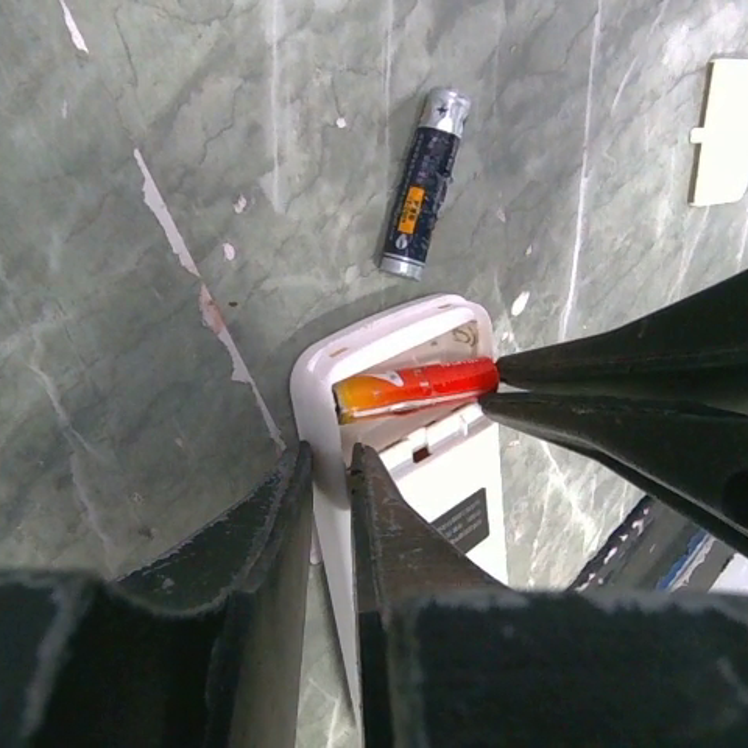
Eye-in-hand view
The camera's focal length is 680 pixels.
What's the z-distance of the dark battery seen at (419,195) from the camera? 148 millimetres
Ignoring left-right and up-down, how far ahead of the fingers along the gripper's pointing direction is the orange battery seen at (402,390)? 14 millimetres
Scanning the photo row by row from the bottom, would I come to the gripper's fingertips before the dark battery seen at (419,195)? yes
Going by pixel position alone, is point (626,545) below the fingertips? yes
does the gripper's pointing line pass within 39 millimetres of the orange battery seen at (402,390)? yes
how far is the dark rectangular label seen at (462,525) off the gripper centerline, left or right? 33 millimetres to the right
